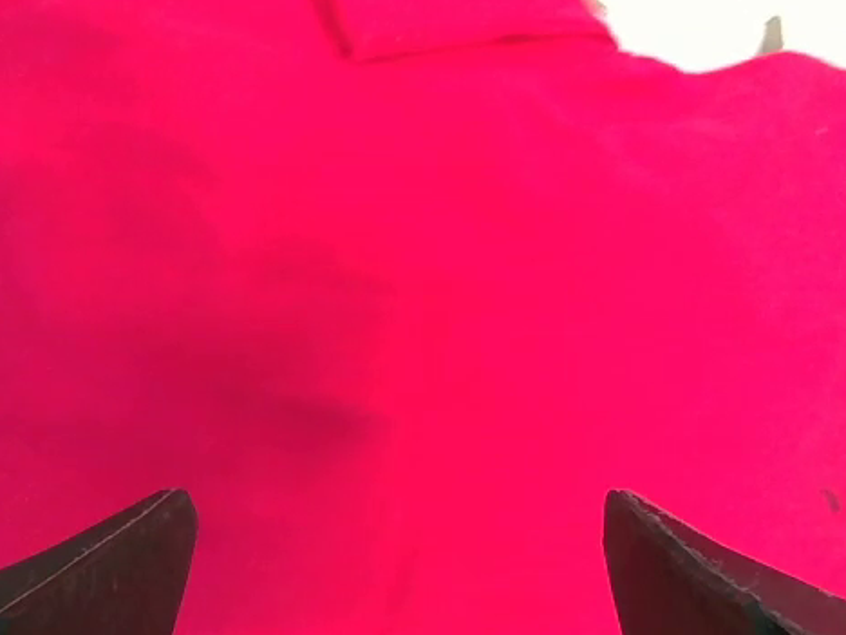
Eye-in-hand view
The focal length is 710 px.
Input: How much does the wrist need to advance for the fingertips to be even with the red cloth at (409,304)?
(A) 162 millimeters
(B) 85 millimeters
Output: (B)
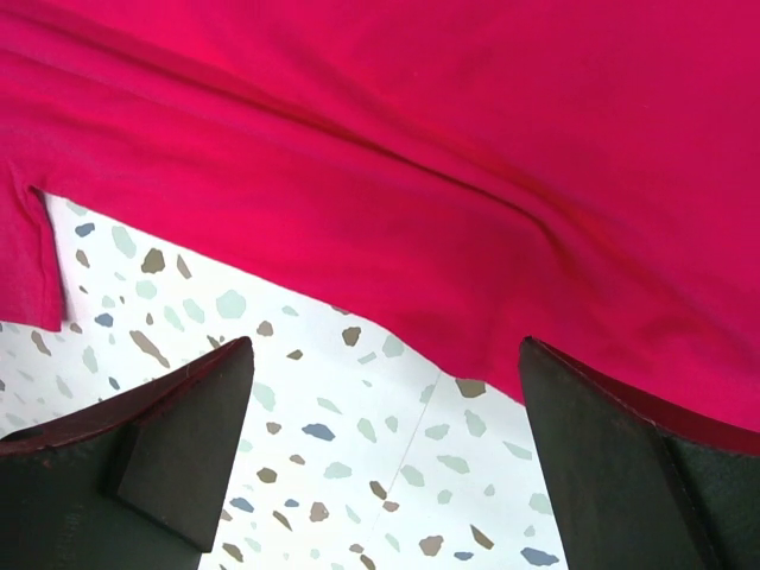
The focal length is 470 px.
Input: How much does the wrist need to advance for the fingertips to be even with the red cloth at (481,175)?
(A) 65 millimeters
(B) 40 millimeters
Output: (A)
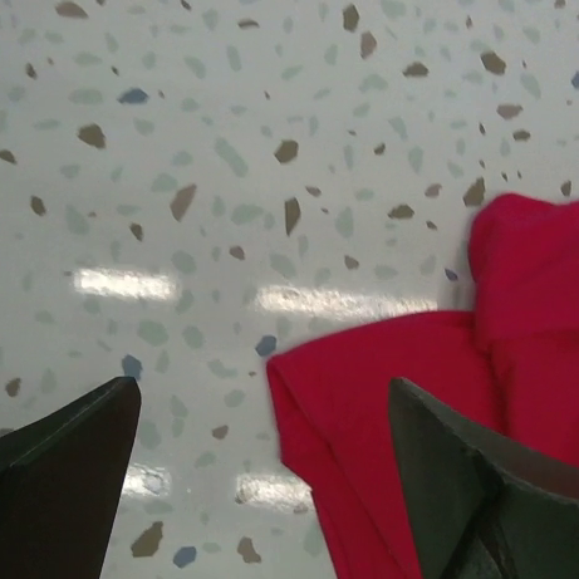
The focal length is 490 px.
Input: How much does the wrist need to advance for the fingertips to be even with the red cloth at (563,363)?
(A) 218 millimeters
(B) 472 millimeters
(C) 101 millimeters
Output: (C)
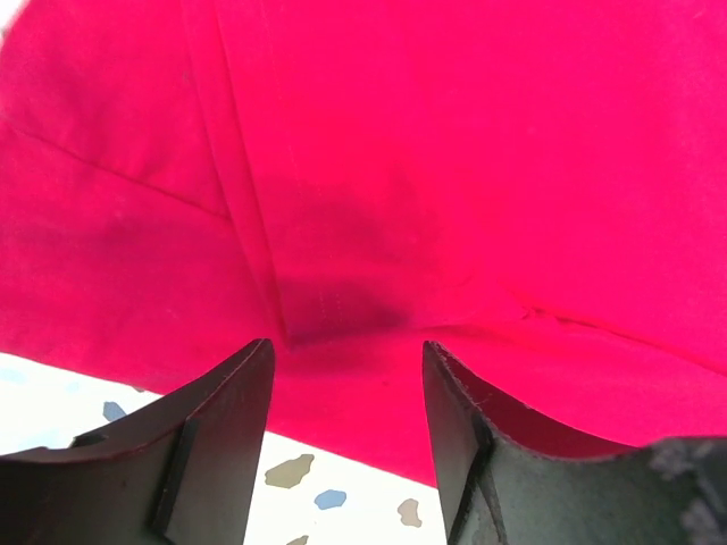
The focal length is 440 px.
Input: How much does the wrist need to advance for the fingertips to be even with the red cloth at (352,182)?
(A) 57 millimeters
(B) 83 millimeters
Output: (A)
